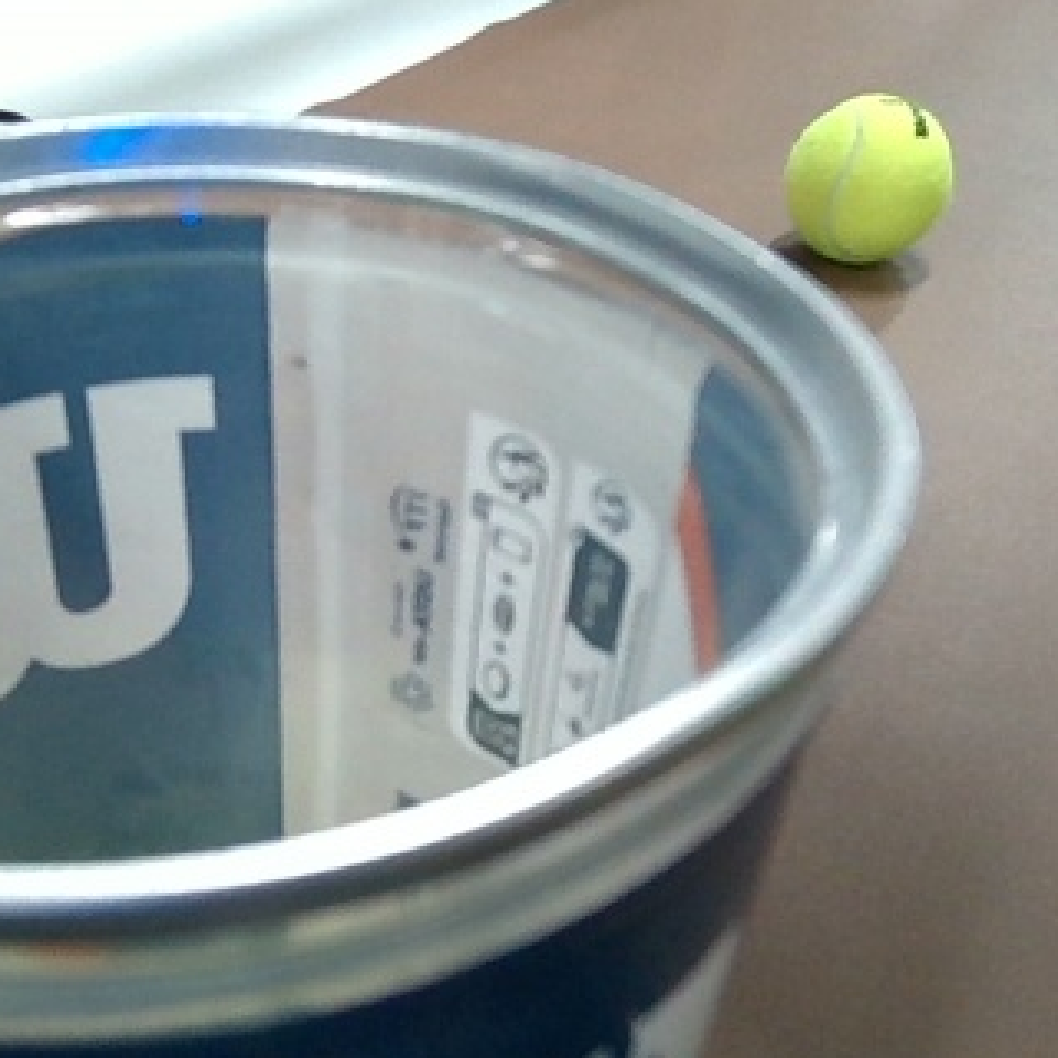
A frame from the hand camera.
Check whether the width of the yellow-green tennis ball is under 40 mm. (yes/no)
No
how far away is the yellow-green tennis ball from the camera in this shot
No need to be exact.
523 mm.
